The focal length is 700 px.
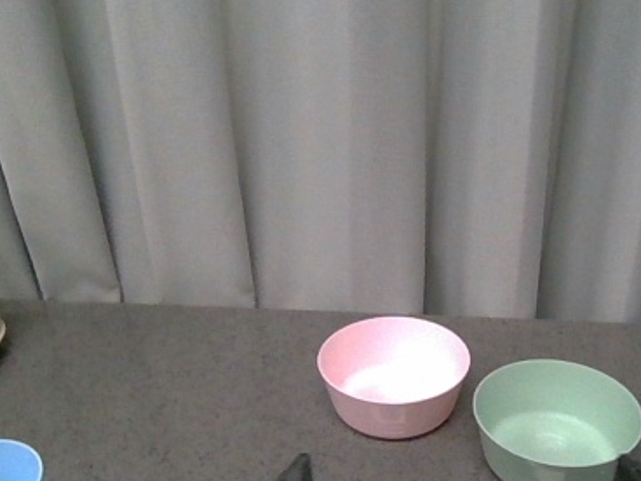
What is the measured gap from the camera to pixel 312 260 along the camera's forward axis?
695 mm

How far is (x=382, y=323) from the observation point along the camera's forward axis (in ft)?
1.954

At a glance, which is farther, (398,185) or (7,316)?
(7,316)

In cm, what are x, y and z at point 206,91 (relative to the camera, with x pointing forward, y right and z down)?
(62.6, -9.6, -12.6)

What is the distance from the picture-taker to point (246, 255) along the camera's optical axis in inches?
27.98

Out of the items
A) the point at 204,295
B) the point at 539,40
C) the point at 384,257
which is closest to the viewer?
the point at 539,40

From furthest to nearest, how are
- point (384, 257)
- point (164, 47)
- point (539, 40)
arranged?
point (384, 257) > point (164, 47) > point (539, 40)

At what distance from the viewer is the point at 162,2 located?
59.1 cm

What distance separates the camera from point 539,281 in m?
0.686

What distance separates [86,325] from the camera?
2.303 feet

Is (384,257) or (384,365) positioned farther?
(384,257)

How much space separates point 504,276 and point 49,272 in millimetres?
459

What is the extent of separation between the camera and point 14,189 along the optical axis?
0.678 metres

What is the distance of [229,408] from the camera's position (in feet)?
1.858

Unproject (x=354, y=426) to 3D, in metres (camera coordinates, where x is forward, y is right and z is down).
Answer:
(0.523, 0.026, 0.143)

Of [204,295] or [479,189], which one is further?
[204,295]

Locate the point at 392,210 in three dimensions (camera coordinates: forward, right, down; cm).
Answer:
(64.2, 6.7, -2.7)

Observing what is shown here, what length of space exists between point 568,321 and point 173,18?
449 millimetres

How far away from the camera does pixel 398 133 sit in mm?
613

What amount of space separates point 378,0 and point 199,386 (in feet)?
1.141

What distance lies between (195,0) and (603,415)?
1.506 ft

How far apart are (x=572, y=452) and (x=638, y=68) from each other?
1.074 ft

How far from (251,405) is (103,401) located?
125mm
